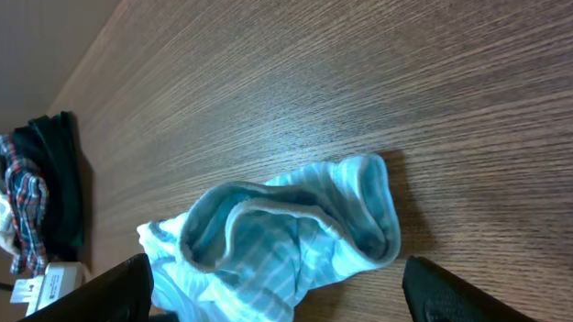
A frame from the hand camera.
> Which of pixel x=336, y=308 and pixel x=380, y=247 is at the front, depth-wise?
pixel x=380, y=247
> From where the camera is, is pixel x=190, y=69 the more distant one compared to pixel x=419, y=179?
yep
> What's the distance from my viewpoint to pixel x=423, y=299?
approx. 0.084 meters
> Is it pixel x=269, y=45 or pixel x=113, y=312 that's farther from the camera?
pixel x=269, y=45
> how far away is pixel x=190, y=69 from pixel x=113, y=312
approx. 0.232 meters
